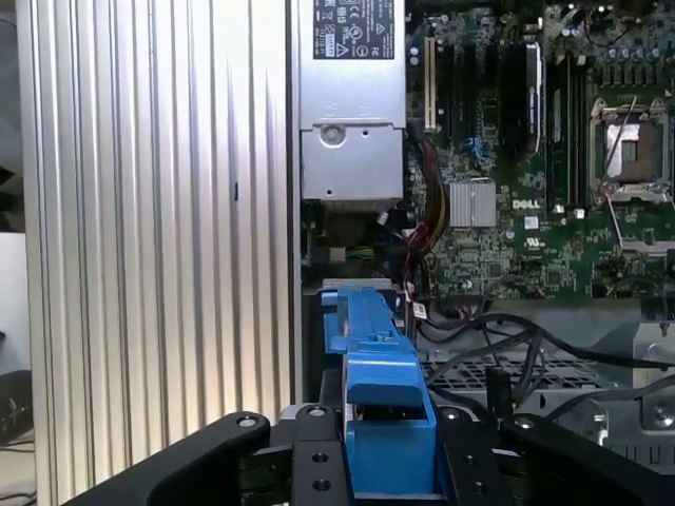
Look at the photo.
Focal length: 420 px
Input: Would you say the spot at pixel (151, 341) lies more than 20 centimetres from where the camera is?
Output: yes
Input: Would you say the spot at pixel (417, 162) lies more than 84 centimetres from where the camera is?
Output: no
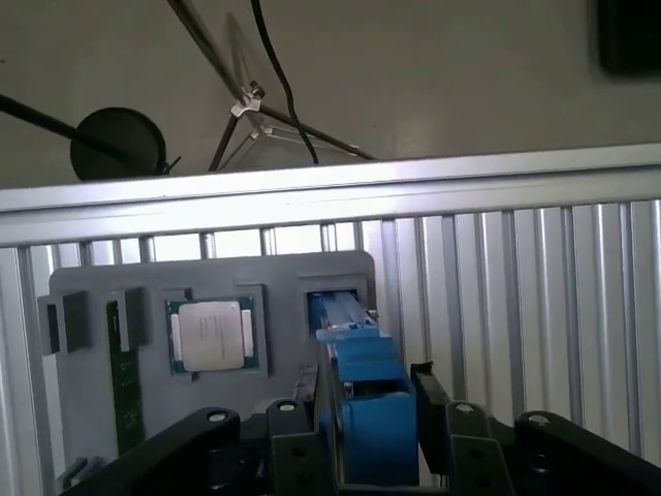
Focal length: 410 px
Input: Would you say the spot at pixel (96, 353) lies more than 11 centimetres from where the camera is?
Output: yes
Input: Would you say the spot at pixel (250, 470) lies more than 4 centimetres from where the camera is?
Output: yes
